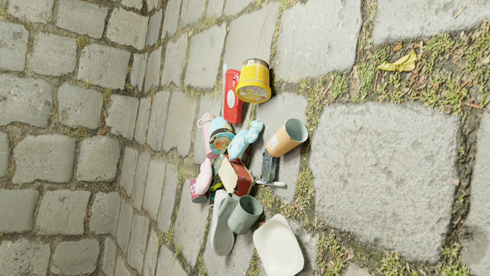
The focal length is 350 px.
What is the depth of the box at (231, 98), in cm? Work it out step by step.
Edge pixels: (233, 69), (232, 123)
Physical size ≈ 20.2 cm
Apparent size = √((233 - 232)² + (123 - 69)²) = 54 px
Distance from the camera = focal length × physical size / apparent size = 350 × 20.2 / 54 = 130.9 cm
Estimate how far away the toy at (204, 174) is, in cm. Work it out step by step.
Edge pixels: (210, 158), (199, 195)
Physical size ≈ 15.4 cm
Apparent size = √((210 - 199)² + (195 - 158)²) = 39 px
Distance from the camera = focal length × physical size / apparent size = 350 × 15.4 / 39 = 138.2 cm
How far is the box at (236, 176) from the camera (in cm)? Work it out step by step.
Edge pixels: (225, 155), (245, 195)
Physical size ≈ 15.1 cm
Apparent size = √((245 - 225)² + (195 - 155)²) = 45 px
Distance from the camera = focal length × physical size / apparent size = 350 × 15.1 / 45 = 117.4 cm
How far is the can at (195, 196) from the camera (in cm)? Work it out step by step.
Edge pixels: (194, 178), (200, 203)
Physical size ≈ 11.0 cm
Apparent size = √((200 - 194)² + (203 - 178)²) = 26 px
Distance from the camera = focal length × physical size / apparent size = 350 × 11.0 / 26 = 148.1 cm
